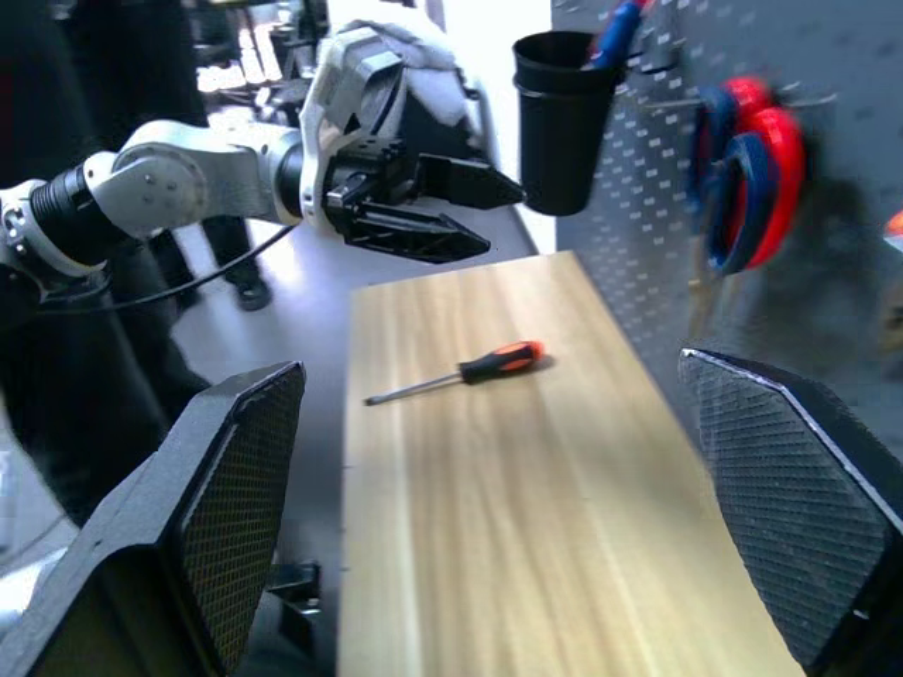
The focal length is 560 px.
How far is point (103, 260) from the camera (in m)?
0.390
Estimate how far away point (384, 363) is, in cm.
59.0
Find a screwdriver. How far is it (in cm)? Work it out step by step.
Location: (512, 358)
Edges: (372, 405), (543, 348)
Size in pixels = √((543 − 372)² + (405 − 348)²) = 180 px
Physical size ≈ 17.6 cm
Depth = focal length × physical size / size in pixels = 560 × 17.6 / 180 = 54.8 cm
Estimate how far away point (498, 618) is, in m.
0.359
